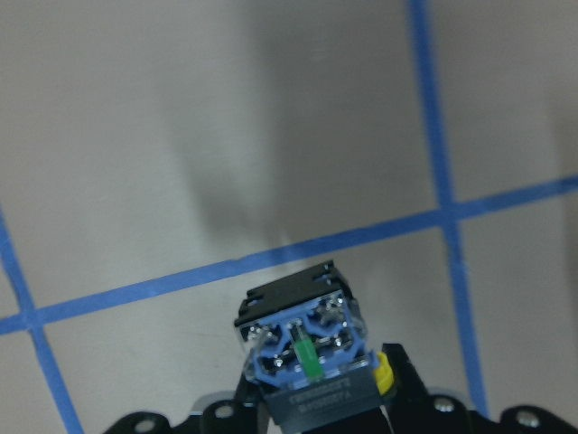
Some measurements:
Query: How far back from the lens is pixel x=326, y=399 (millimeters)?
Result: That's 123 mm.
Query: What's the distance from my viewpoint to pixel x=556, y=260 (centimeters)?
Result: It's about 24.2 cm away.
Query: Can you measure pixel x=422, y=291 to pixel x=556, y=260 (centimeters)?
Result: Best guess: 8.0 cm.
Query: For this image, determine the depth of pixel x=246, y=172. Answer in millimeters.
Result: That's 229 mm.
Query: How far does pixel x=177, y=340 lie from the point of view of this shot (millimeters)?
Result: 245 mm.
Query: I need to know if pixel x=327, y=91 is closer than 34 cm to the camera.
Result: Yes.
